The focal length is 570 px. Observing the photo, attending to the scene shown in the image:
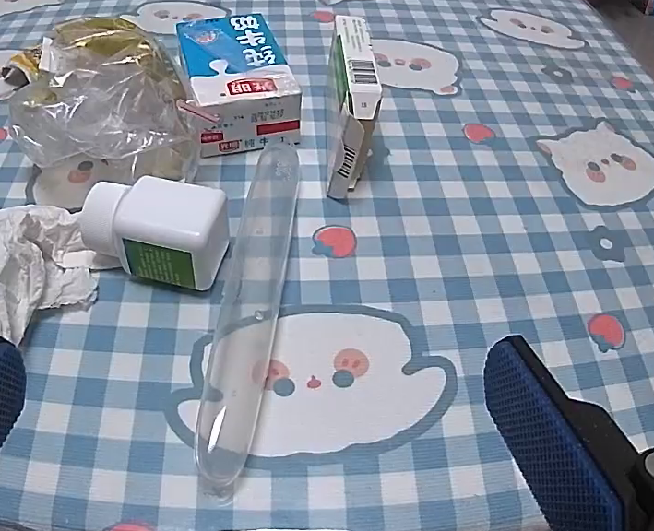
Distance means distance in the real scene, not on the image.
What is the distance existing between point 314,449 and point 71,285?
5.62 inches

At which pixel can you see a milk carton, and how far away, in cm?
(243, 85), 32.7 cm

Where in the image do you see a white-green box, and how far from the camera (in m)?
[354,103], 0.295 m

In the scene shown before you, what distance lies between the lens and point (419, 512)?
219 millimetres

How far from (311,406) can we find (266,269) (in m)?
0.074

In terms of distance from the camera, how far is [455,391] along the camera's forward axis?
256mm

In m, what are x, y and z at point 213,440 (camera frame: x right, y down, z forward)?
(-0.046, 0.075, 0.229)

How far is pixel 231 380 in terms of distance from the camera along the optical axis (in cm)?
24.7

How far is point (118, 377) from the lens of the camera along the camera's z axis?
0.246 meters

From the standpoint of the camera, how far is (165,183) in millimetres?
269

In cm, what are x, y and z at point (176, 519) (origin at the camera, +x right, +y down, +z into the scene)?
(-5.7, 10.4, 20.8)

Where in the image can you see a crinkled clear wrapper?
(96,122)

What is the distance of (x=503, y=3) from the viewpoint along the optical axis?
52.9cm

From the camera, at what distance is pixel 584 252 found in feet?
1.035

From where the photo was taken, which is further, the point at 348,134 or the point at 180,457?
the point at 348,134

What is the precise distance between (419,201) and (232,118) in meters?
0.121

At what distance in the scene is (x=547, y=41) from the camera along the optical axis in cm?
48.1

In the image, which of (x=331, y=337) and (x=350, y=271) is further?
(x=350, y=271)

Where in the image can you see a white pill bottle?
(160, 232)

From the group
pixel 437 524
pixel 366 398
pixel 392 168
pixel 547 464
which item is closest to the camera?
pixel 547 464

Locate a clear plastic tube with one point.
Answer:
[253, 315]

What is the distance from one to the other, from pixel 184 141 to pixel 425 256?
147mm
